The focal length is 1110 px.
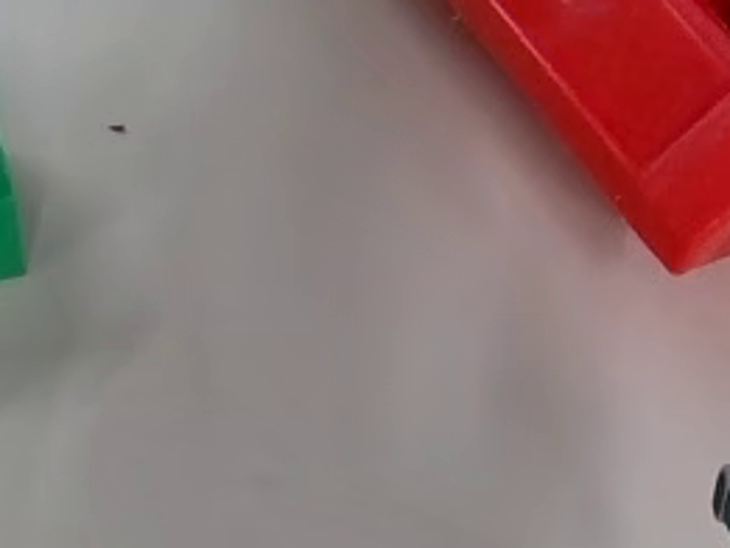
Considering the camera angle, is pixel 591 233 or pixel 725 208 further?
pixel 591 233

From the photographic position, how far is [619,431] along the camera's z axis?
0.189 m

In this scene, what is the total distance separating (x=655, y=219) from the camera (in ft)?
0.622

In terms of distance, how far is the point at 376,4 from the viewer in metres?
0.246

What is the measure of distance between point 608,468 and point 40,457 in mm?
93

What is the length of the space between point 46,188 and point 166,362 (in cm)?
4.3

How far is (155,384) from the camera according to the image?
0.180 m

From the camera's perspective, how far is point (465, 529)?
6.81 inches

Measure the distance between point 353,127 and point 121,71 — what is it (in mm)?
47

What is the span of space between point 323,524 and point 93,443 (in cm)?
3.9

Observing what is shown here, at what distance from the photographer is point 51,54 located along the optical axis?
0.223m

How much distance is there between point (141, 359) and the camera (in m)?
0.183

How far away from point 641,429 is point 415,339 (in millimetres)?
42

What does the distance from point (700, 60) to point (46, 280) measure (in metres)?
0.115

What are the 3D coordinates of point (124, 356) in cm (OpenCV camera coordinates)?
(-4.0, 1.4, 18.3)

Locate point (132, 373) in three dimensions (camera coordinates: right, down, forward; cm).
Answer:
(-3.9, 1.7, 18.1)

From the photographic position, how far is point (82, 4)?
23.4 centimetres

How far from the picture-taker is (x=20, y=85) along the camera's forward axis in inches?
8.55

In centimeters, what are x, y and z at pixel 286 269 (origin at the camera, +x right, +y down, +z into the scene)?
(-1.4, 0.0, 19.9)
